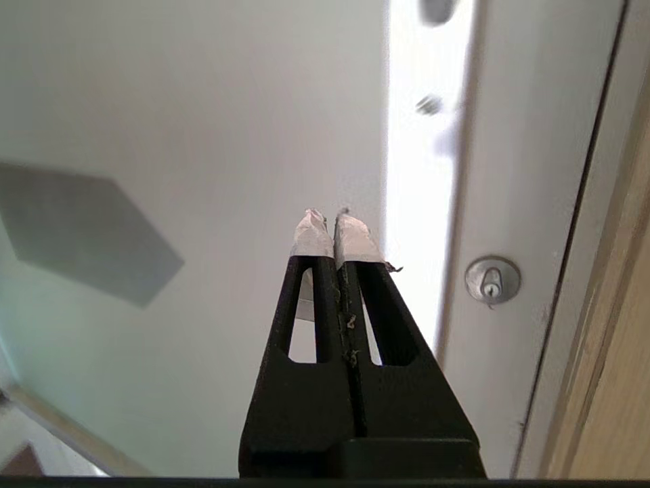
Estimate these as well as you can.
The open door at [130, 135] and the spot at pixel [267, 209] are 12 cm apart.
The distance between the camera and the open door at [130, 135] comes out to 30 cm.
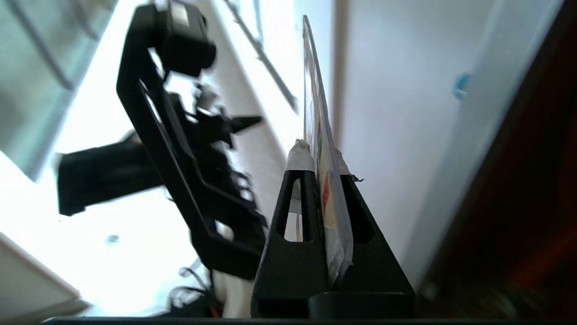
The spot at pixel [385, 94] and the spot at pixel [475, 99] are 27 cm apart.
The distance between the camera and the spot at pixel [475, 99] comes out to 47 cm.
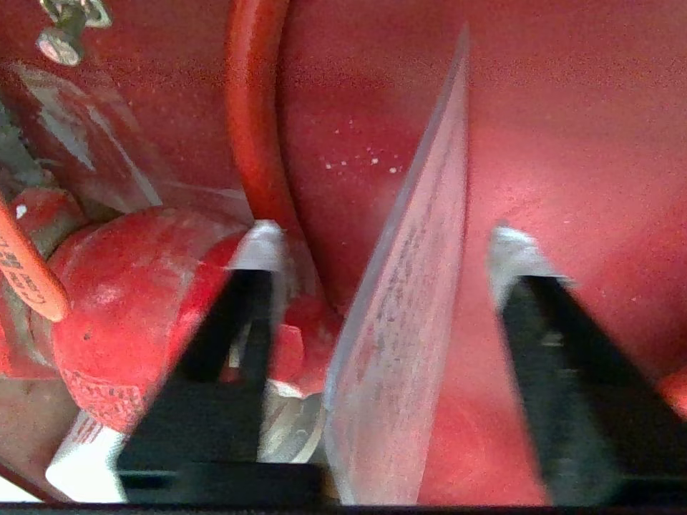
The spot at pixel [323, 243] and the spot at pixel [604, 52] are 16 cm apart.
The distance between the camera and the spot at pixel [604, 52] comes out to 15 cm.
